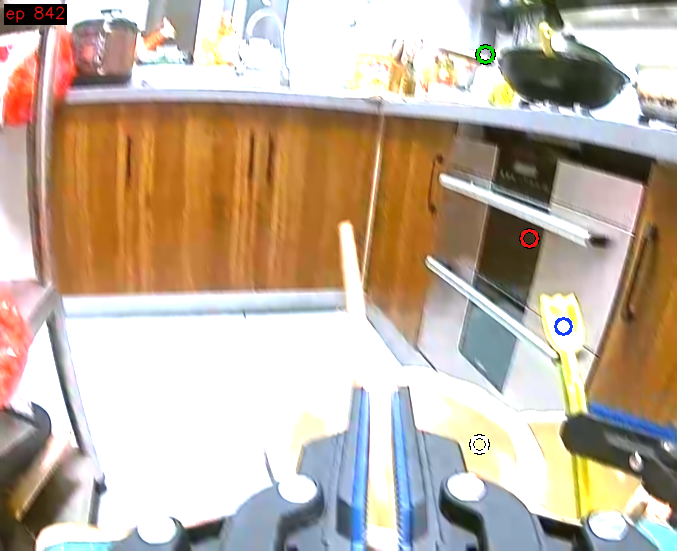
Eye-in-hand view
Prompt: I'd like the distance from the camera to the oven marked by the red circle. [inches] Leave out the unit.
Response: 31.5

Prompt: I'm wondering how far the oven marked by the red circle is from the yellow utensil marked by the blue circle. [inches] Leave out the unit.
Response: 26.9

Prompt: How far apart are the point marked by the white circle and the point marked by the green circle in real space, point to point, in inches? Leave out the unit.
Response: 75.5

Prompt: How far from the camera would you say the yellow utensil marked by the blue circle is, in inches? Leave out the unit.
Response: 7.0

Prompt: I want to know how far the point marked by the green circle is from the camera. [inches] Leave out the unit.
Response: 66.1

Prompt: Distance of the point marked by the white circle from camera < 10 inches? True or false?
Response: true

